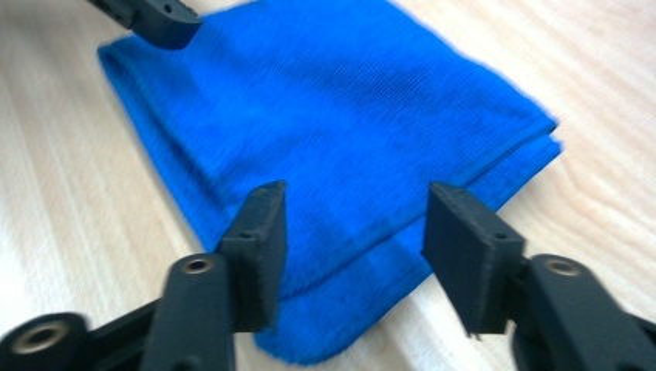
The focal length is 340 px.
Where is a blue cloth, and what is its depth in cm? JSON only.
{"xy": [341, 116], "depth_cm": 14.9}
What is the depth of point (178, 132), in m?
0.14
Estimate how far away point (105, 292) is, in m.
0.12
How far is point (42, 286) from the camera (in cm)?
12.0
